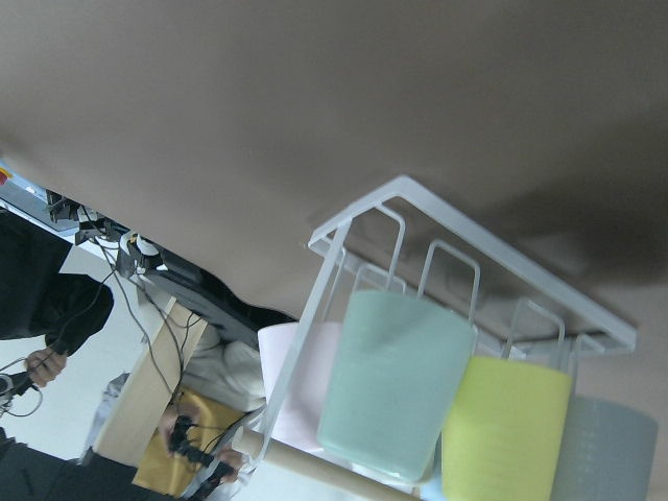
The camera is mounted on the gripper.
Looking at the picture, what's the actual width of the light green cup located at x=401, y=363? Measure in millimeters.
63 mm
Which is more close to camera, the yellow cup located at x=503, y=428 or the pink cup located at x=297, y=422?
The yellow cup
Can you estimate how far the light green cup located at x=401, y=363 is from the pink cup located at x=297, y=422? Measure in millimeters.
114 mm
